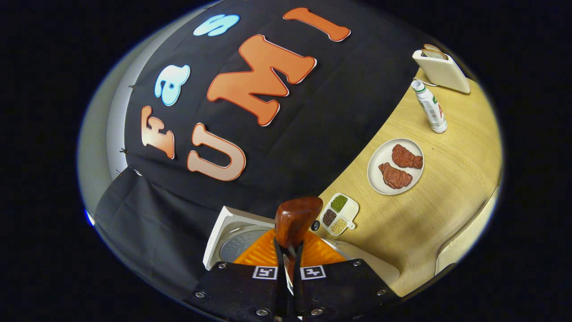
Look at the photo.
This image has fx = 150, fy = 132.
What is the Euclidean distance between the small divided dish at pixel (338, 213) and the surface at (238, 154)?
52.8 cm
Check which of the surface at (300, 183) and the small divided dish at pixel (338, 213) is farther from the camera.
That would be the surface at (300, 183).
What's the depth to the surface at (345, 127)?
Depth: 58.2 cm.
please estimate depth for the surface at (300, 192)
Roughly 80.7 cm.
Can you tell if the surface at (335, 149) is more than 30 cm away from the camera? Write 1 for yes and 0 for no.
1
